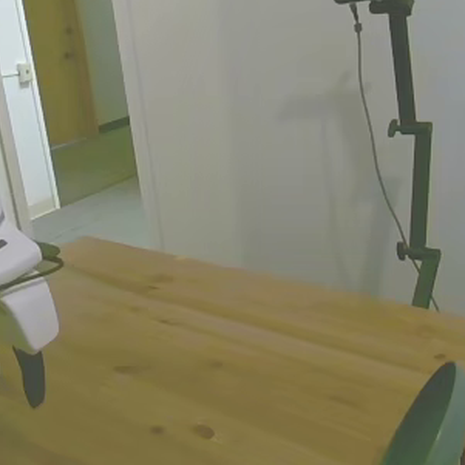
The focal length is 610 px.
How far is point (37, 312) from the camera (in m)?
0.601
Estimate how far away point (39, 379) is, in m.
0.673
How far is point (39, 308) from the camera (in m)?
0.602
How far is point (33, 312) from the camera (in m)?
0.597
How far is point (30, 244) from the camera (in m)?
0.614
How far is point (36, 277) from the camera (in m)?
0.608
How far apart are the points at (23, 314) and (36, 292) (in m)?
0.024
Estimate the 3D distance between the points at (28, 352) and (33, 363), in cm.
1.8
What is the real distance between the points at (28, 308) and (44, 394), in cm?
15.0
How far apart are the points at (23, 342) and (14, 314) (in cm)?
3.8
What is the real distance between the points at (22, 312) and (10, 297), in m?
0.020
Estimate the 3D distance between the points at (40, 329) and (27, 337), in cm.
1.5
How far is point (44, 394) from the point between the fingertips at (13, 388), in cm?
5.0
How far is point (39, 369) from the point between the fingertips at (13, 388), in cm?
7.1
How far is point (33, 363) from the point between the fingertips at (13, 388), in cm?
8.1
